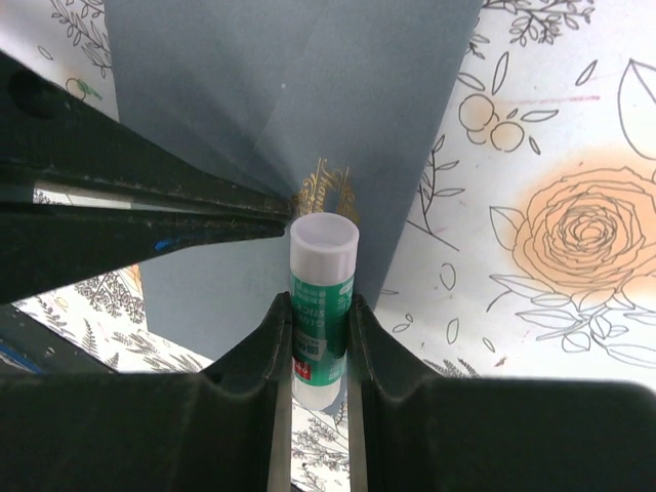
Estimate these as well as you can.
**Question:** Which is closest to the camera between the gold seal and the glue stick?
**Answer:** The glue stick.

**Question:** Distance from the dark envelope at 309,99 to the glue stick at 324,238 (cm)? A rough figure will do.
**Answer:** About 4 cm.

